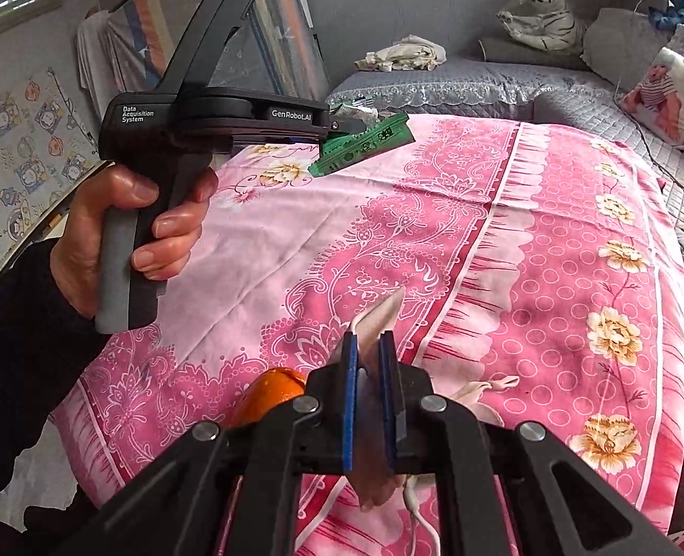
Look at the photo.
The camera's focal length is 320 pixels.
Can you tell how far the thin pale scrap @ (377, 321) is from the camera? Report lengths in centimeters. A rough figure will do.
approximately 14 cm
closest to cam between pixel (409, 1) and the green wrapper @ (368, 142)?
the green wrapper @ (368, 142)
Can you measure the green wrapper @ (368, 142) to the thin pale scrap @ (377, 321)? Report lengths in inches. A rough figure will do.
approximately 5 in
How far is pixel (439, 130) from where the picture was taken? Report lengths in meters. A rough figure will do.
approximately 0.45 m
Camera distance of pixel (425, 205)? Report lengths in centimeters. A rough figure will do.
approximately 34 cm
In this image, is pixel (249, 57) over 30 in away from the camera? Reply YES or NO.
YES
